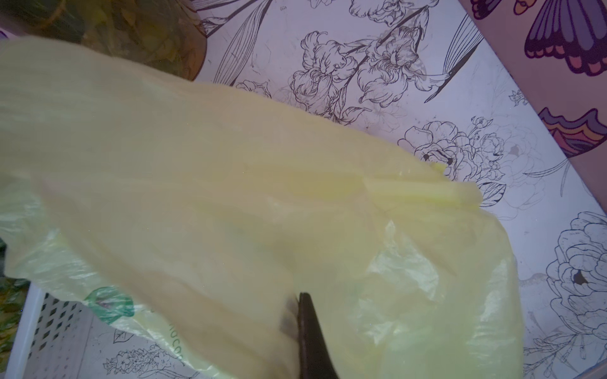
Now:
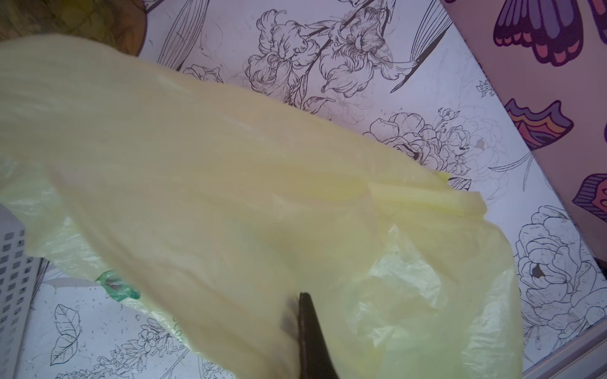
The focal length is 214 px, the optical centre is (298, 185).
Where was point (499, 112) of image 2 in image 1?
[533, 120]
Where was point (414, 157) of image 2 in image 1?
[449, 163]
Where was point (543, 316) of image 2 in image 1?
[587, 325]
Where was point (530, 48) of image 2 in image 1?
[563, 60]
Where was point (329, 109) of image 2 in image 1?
[366, 117]
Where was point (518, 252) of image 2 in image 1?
[557, 257]
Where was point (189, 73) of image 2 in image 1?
[241, 87]
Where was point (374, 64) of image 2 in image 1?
[408, 77]
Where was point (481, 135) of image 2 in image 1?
[515, 142]
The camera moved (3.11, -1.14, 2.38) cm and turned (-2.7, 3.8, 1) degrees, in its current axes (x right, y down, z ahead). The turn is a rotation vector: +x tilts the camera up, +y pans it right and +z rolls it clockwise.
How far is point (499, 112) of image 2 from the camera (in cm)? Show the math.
In image 1: (533, 120)
Lens distortion: small
Corrected for the turn = (533, 120) rotated by (2.7, -3.8, -1) degrees = (506, 110)
Parallax in x = 506 - 499 = 7 px, too small to triangulate
Estimated depth ≈ 25.2 cm
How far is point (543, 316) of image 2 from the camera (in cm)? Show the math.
In image 1: (587, 325)
Lens distortion: small, but non-square pixels can throw off triangulation
Estimated depth ≈ 25.0 cm
